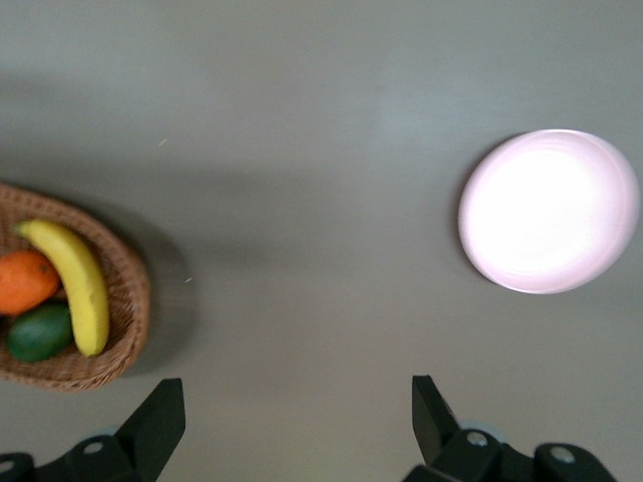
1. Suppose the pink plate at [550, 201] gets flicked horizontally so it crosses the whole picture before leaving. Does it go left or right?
left
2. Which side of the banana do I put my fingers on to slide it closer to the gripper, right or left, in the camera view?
left
